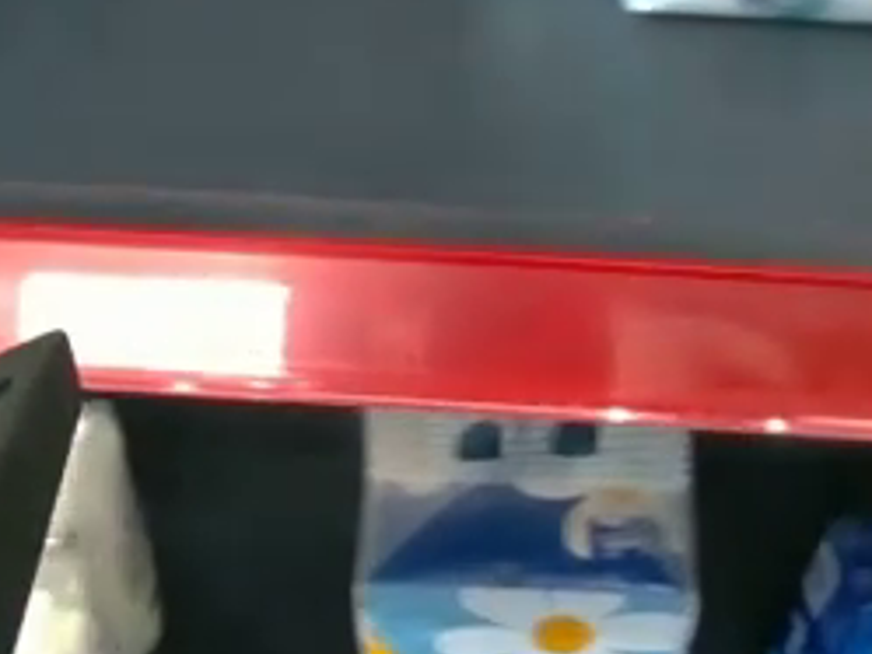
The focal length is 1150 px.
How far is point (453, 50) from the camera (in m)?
0.29
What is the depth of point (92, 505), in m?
0.50
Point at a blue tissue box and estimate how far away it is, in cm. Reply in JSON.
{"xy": [523, 554], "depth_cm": 42.8}
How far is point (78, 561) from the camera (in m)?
0.48
